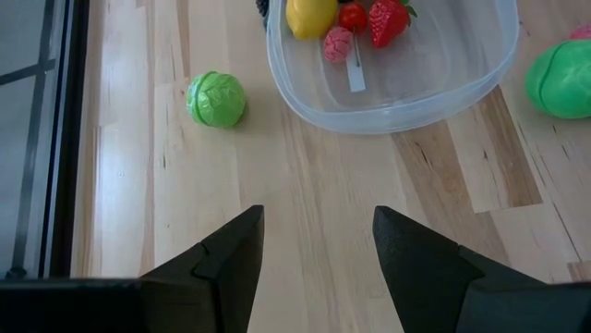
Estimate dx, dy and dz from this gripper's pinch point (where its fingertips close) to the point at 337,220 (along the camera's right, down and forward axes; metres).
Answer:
(0.020, 0.020, 0.120)

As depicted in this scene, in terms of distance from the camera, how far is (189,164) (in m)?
0.279

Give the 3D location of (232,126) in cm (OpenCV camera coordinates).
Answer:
(-6.1, -4.0, 27.7)

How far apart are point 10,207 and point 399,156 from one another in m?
0.394

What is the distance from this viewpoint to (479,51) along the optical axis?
9.30 inches

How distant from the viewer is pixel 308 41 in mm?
282

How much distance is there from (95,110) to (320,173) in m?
0.269

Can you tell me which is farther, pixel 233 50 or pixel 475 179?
pixel 233 50

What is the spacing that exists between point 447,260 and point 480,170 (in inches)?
6.93

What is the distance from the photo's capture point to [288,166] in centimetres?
25.2

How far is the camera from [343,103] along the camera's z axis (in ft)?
0.836

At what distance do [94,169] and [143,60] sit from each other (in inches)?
5.13

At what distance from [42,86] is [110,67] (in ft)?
0.295

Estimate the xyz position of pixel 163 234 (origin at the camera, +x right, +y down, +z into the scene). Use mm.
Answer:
(-120, 58, 266)

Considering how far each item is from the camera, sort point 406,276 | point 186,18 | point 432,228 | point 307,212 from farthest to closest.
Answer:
point 186,18 → point 307,212 → point 432,228 → point 406,276

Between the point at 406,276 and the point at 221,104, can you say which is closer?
the point at 406,276

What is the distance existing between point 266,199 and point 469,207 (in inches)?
5.99

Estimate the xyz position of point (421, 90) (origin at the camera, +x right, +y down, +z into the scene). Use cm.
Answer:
(10.0, -6.4, 24.0)

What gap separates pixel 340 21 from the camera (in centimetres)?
26.1

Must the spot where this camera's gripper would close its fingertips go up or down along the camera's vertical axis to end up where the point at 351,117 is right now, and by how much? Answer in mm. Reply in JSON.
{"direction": "up", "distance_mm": 63}

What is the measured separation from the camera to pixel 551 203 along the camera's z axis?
19.6 centimetres

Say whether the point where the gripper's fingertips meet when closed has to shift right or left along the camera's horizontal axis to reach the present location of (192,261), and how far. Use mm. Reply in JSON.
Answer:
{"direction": "left", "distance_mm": 33}

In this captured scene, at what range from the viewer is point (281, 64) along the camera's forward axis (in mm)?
282

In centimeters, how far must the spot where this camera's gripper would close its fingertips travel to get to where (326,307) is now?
13.2

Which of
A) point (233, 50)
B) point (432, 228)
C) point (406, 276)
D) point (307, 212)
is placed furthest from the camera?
point (233, 50)

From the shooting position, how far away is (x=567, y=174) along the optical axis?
0.198 m
